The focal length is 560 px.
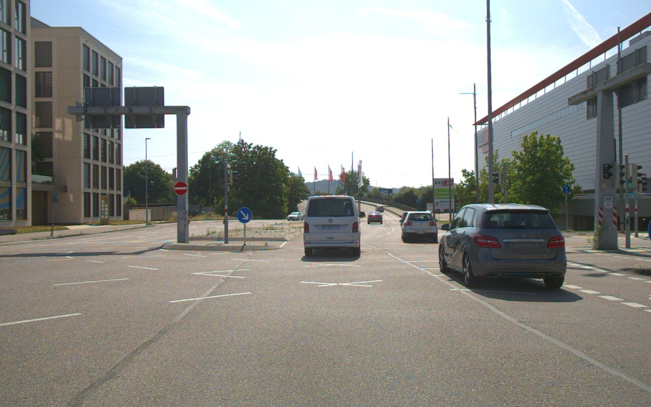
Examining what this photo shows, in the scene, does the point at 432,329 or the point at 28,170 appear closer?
the point at 432,329

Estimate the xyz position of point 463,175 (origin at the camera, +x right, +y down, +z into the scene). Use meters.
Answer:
(17.90, -3.40, 72.40)

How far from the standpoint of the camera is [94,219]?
72604 mm

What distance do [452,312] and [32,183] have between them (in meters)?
58.7

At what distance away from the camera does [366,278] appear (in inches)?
468

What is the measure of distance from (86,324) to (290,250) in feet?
44.7

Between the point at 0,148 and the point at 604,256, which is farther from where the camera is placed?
the point at 0,148

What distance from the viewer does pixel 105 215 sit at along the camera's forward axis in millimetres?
70097

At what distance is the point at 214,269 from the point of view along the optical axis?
14.2m

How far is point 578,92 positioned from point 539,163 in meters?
23.5

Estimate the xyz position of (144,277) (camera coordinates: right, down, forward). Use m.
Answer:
(-4.00, 1.56, 12.49)

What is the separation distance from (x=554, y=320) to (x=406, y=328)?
6.53 ft

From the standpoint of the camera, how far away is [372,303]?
28.8 ft

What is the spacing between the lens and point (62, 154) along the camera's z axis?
69034 millimetres

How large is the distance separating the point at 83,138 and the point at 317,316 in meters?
69.3

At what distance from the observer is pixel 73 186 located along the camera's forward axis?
227 feet

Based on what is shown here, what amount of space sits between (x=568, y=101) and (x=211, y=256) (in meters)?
16.4

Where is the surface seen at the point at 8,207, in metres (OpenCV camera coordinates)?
(-29.71, 0.38, 52.98)

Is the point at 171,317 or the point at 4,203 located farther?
the point at 4,203

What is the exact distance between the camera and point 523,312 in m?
7.81

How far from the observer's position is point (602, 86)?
20.9 m

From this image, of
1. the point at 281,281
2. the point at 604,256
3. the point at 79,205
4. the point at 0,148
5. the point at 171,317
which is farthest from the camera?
the point at 79,205

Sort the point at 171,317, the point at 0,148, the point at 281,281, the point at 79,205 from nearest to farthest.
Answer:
1. the point at 171,317
2. the point at 281,281
3. the point at 0,148
4. the point at 79,205
